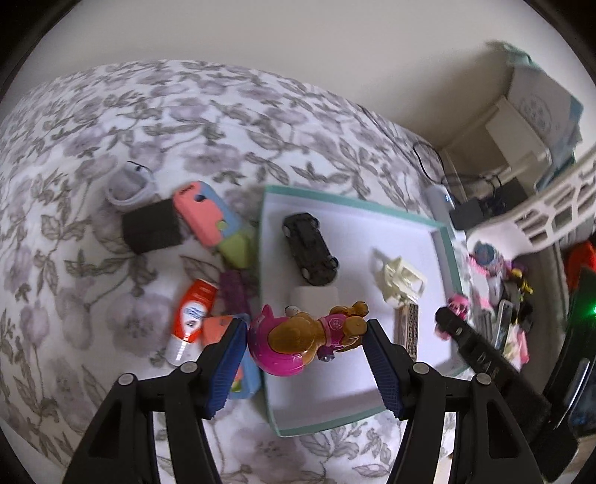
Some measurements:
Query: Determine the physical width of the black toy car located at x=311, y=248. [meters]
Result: 0.035
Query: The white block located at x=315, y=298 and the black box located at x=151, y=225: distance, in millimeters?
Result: 149
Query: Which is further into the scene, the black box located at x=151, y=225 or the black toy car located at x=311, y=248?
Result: black toy car
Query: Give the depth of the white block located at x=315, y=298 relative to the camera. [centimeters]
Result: 19.3
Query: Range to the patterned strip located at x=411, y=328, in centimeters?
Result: 23.5
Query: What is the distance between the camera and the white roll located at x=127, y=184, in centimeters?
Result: 18.4
